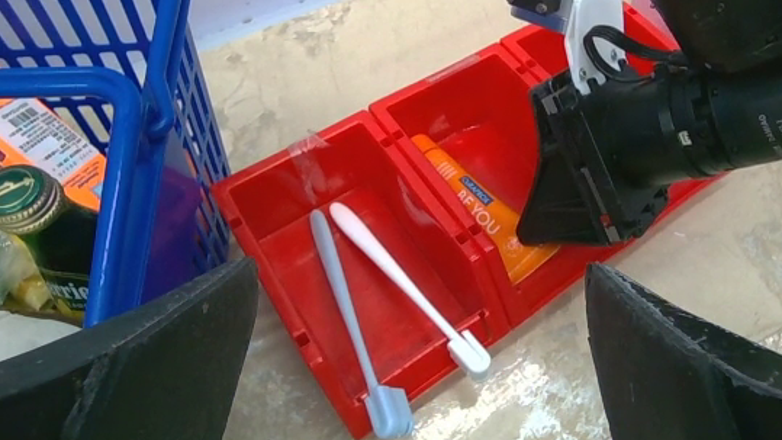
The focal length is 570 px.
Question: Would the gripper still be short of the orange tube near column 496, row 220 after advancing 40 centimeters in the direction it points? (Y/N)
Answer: N.

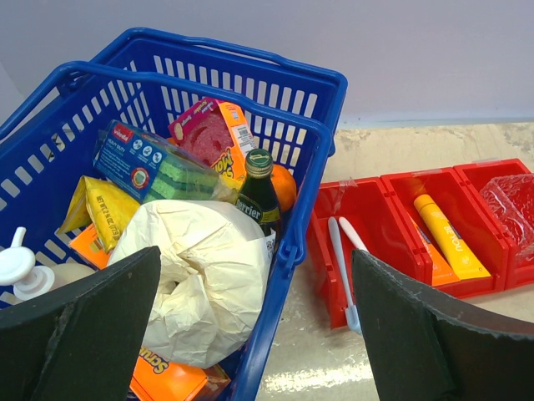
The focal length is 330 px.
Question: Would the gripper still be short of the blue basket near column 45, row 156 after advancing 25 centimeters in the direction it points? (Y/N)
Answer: N.

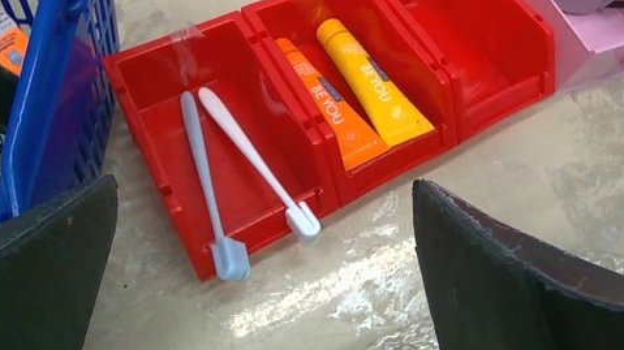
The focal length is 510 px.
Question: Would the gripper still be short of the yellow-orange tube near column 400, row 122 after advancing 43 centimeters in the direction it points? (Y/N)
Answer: N.

